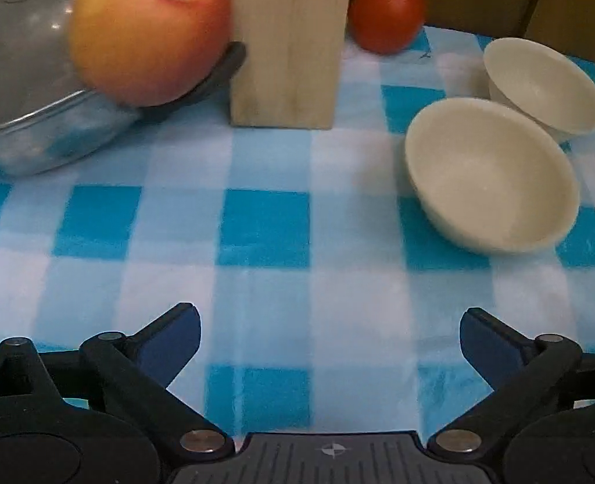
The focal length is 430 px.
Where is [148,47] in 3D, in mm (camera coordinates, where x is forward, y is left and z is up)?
(160, 63, 79)

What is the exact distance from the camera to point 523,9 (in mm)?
359

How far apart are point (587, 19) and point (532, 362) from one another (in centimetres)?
45.1

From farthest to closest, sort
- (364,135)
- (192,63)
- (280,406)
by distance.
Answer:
(364,135), (280,406), (192,63)

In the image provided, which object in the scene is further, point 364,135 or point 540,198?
point 364,135

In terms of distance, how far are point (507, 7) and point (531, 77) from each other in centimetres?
10.3

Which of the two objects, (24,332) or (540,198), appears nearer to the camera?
(24,332)

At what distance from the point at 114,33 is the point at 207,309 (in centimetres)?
14.9

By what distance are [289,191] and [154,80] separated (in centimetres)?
12.3

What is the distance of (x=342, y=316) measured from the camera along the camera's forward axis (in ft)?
0.775

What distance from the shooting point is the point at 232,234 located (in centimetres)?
26.0

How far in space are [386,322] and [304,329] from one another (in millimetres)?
46

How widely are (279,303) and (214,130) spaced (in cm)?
13.7

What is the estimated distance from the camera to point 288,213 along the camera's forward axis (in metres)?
0.268

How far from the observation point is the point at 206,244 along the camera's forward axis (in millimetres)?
255

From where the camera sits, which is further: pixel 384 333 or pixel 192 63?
pixel 384 333

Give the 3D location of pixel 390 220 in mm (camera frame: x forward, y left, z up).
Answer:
(268, -58, 13)

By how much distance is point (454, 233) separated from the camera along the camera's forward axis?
0.232 meters

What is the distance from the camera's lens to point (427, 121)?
0.251 metres

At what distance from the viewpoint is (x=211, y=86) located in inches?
8.68

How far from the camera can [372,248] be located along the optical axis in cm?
25.8

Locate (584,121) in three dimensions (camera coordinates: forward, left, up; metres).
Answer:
(0.290, -0.235, 0.096)

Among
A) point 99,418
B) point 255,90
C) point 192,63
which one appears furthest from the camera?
point 255,90
